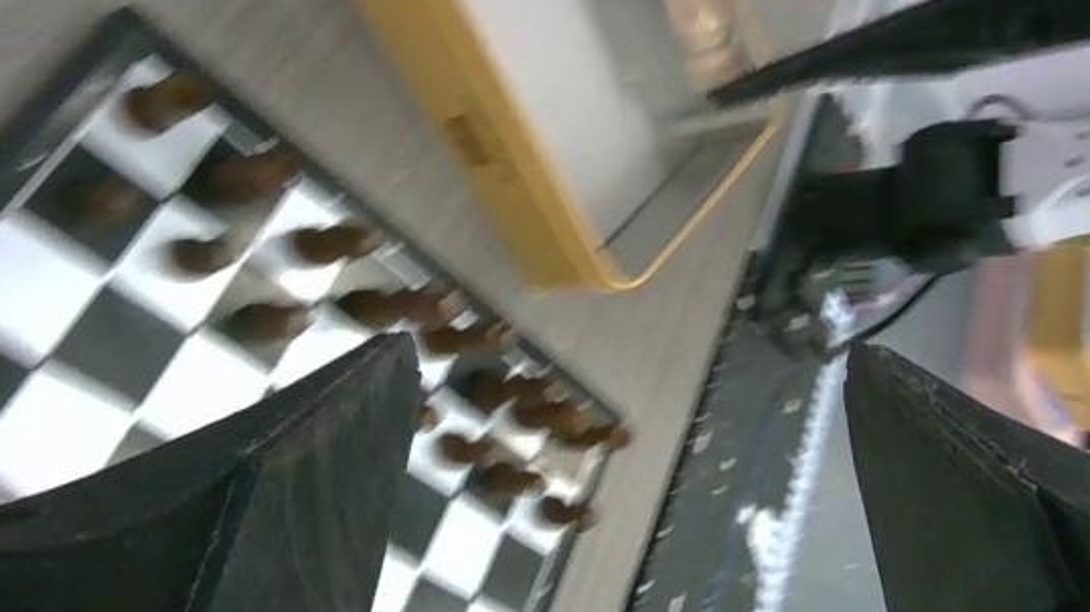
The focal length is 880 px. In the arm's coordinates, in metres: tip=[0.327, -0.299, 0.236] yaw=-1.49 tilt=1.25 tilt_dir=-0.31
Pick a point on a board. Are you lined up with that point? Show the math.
Board: at (43, 341)
Going straight down, the gripper lands at: (163, 381)
Gap right in the picture ≈ -0.034 m
Gap up in the picture ≈ 0.011 m
Picture right, in the arm's axes = (cos(yaw), sin(yaw)) = (cos(-1.49), sin(-1.49)) = (0.081, -0.997)
Picture up, in the arm's axes = (-sin(yaw), cos(yaw)) = (0.997, 0.081)
Move = gap right × picture right + gap up × picture up = -0.034 × (0.081, -0.997) + 0.011 × (0.997, 0.081) = (0.008, 0.035) m
New position = tip + move = (0.327, -0.299) + (0.008, 0.035) = (0.335, -0.264) m
Length of the move = √(0.008² + 0.035²) = 0.036 m
Lined up (within 0.02 m)? 0.036 ≥ 0.02, so no
